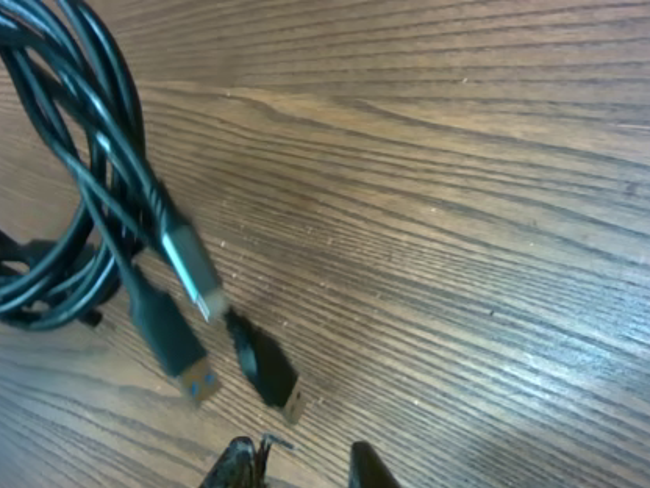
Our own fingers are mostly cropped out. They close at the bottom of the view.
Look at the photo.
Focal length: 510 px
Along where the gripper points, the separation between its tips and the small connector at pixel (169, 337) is 0.061 metres.
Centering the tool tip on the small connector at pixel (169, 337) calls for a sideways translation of 0.044 metres left.
